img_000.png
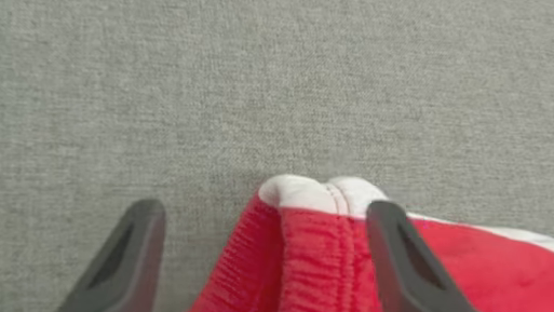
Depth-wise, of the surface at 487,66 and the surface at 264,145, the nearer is the surface at 264,145.
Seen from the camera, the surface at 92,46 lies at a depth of 0.172 m.
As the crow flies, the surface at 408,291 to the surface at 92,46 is 0.134 m.
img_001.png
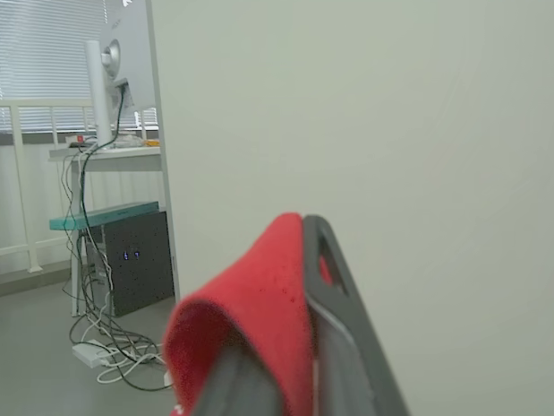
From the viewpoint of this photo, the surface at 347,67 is 0.681 m away.
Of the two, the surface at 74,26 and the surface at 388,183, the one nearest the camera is the surface at 388,183.
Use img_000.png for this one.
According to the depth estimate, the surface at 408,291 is 0.079 m from the camera.
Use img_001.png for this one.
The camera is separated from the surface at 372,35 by 0.641 m.
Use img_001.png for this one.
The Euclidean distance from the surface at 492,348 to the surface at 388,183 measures 0.263 m.
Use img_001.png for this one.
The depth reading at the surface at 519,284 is 0.513 m.
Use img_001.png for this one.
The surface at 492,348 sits 0.539 m from the camera.
